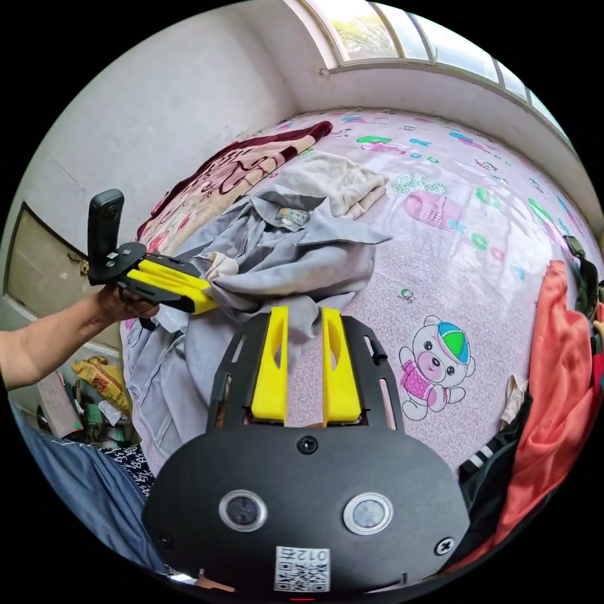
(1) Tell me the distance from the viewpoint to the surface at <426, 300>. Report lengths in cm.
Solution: 24.4 centimetres
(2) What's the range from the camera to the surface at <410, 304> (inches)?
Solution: 9.9 inches
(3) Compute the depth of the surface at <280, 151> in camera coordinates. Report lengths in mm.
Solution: 590 millimetres
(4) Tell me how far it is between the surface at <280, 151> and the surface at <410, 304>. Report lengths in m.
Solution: 0.801 metres
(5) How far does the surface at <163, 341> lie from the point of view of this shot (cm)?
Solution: 38.6 centimetres
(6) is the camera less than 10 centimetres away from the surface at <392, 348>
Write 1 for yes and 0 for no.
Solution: 0
